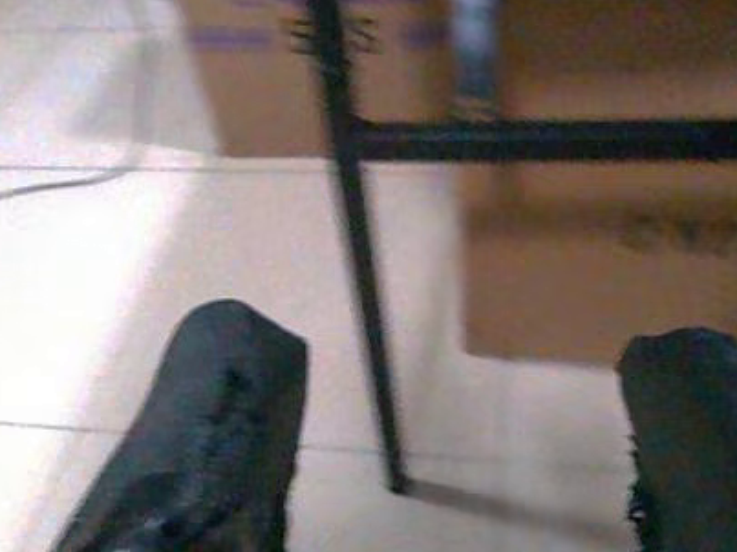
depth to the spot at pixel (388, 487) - 853 millimeters
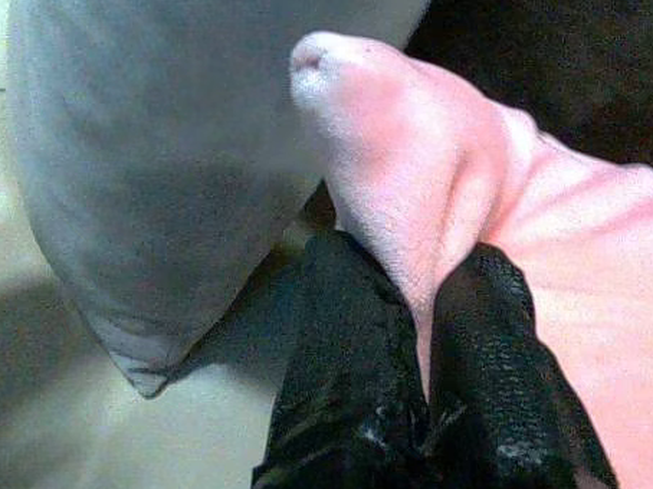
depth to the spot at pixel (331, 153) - 76 millimeters
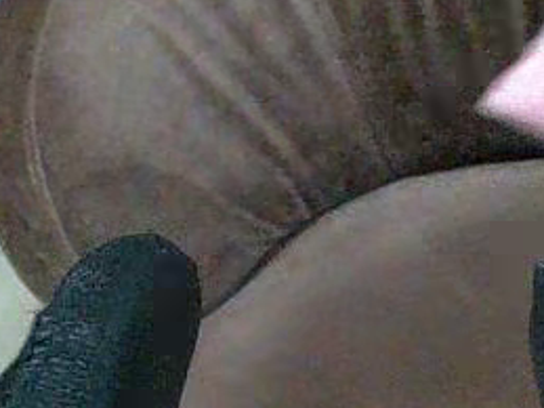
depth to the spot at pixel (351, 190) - 772 millimeters
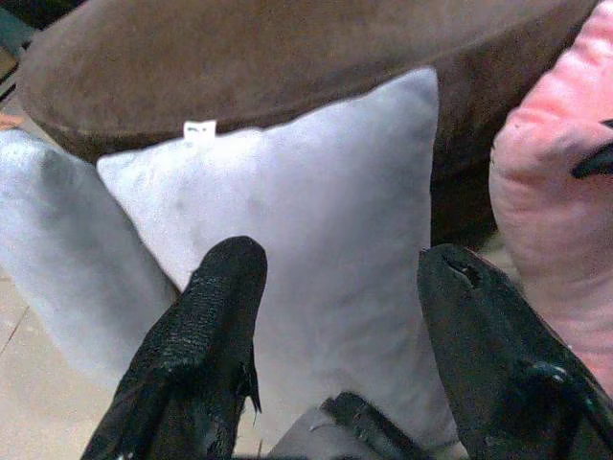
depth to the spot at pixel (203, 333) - 62 millimeters
